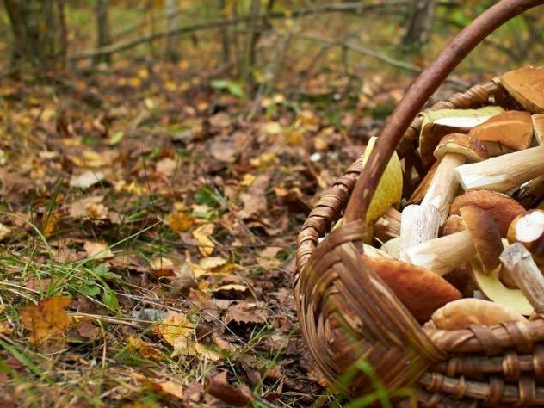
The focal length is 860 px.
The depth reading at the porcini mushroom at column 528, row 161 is 79.9 cm.
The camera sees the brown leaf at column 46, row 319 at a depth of 73.1 cm.
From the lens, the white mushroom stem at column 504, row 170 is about 79.7 cm away.
